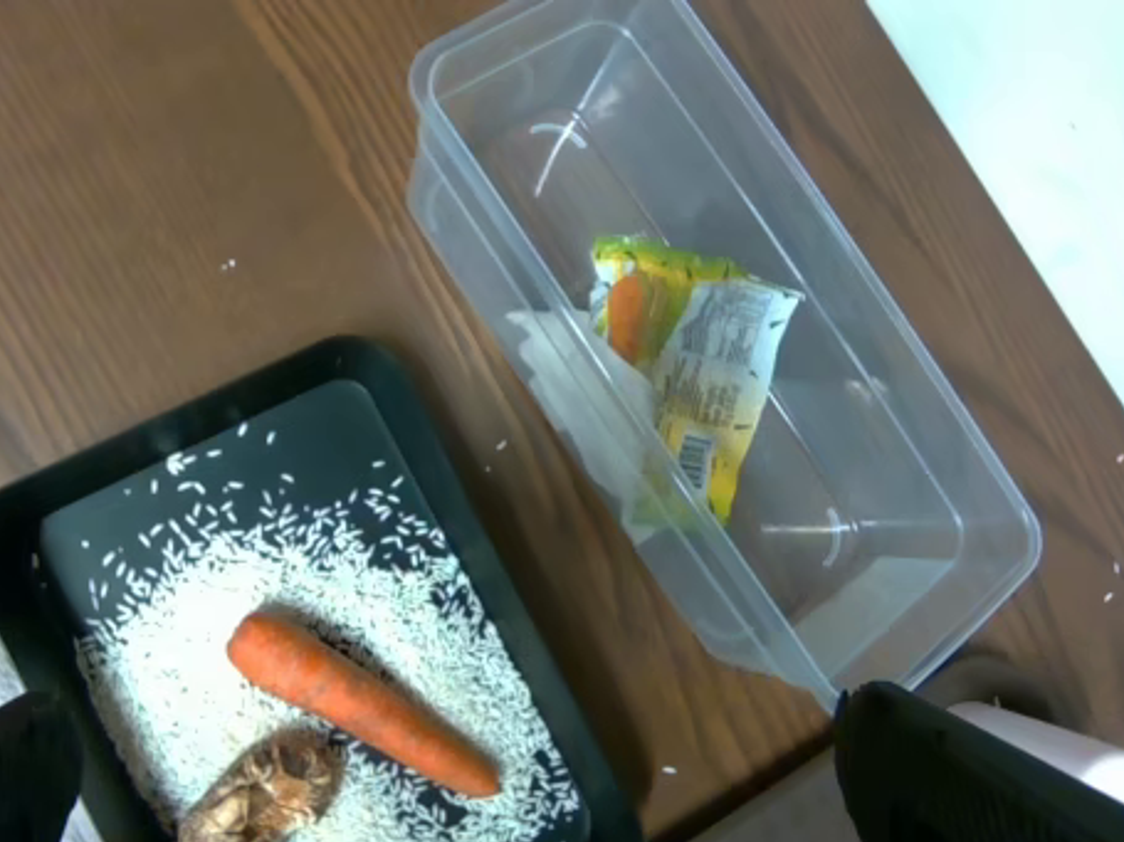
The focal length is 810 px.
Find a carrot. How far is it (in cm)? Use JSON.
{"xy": [282, 655], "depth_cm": 33.2}
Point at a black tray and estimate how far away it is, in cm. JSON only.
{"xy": [40, 606], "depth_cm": 33.7}
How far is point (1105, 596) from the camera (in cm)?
46.4
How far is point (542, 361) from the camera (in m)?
0.383
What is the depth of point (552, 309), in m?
0.312
